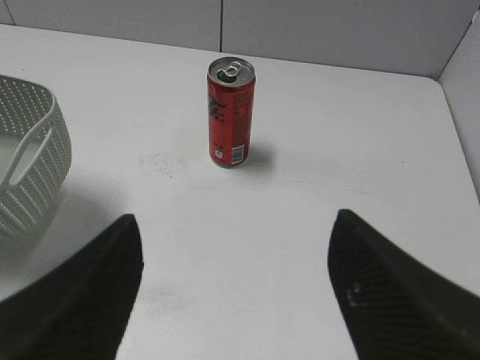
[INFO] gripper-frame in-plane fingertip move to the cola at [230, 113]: 0.1 in left; 1.8 in down
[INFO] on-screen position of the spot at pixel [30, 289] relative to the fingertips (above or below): below
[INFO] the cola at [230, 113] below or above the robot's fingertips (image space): above
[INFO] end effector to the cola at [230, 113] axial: 12.2 in
